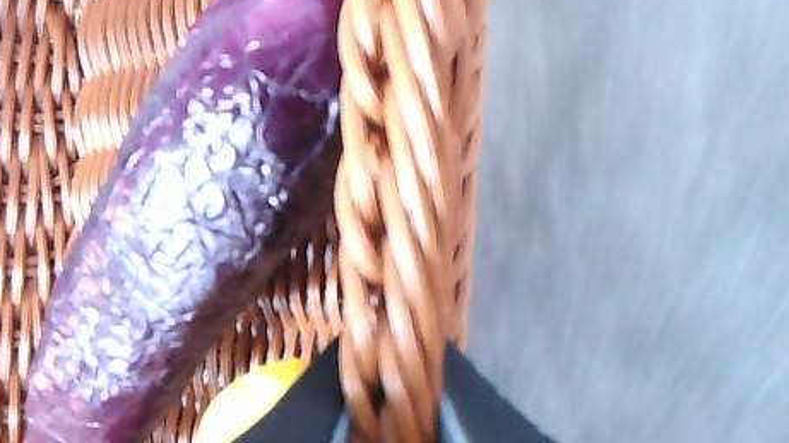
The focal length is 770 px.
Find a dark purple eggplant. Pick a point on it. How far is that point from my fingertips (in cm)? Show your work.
Where the fingertips would meet: pixel (399, 343), depth ≈ 13.4 cm
Dark purple eggplant: pixel (183, 250), depth ≈ 16.2 cm
Forward = object depth - fingertip depth = 16.2 - 13.4 = 2.8 cm
Right of the fingertips ≈ -4.5 cm
Down from the fingertips ≈ -1.4 cm
Straight-line distance = √(forward² + right² + down²) = √(2.8² + (-4.5)² + (-1.4)²) = 5.5 cm
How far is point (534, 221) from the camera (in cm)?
22.4
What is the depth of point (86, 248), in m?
0.175
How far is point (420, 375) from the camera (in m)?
0.100
